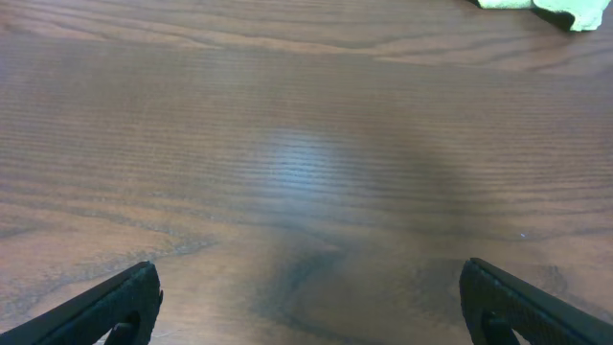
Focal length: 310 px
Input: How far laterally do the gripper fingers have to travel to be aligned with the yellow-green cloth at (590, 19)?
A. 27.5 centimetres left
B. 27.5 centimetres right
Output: B.
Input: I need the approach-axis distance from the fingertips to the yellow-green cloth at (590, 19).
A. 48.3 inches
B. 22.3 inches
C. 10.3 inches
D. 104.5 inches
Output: C.
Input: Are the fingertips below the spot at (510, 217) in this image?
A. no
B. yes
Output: B.
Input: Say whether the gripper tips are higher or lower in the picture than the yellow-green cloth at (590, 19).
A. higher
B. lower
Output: B.
